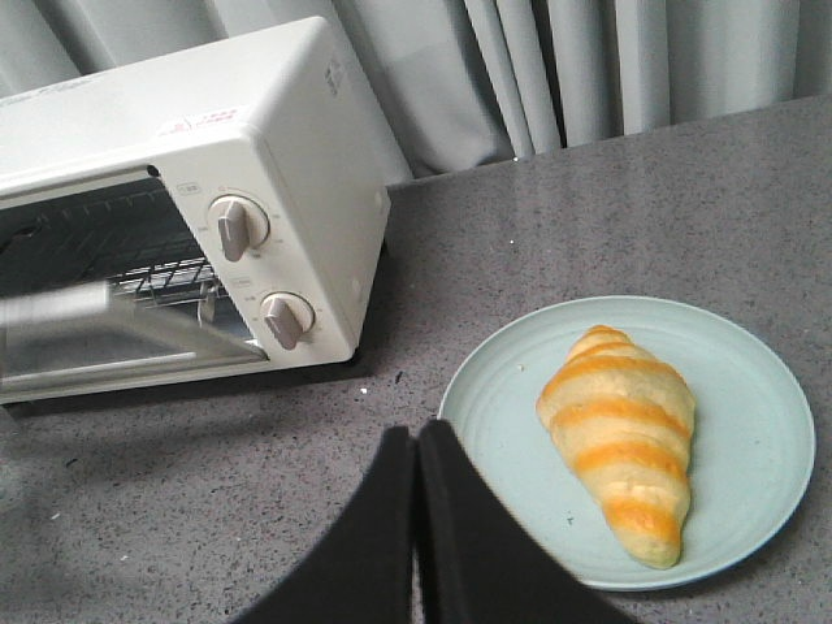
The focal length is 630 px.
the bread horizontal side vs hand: right
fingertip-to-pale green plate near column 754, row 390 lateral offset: 19.4 centimeters right
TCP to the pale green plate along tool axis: 22.5 centimeters
